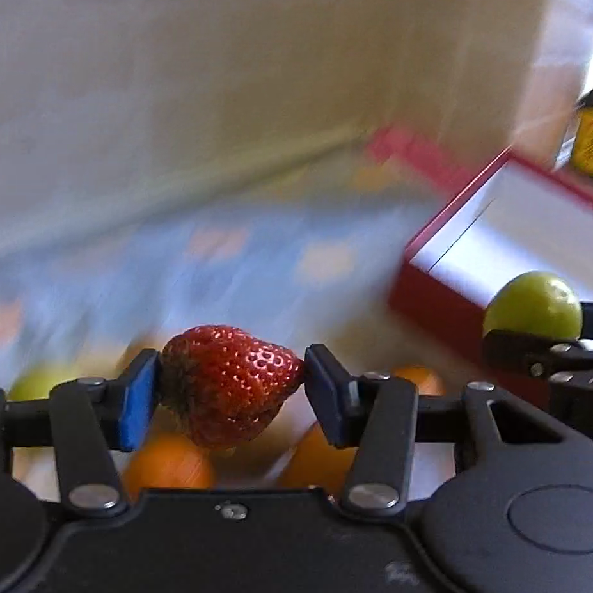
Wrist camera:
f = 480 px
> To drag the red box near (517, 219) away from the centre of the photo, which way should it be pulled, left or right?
right
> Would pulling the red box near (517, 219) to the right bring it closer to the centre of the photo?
no
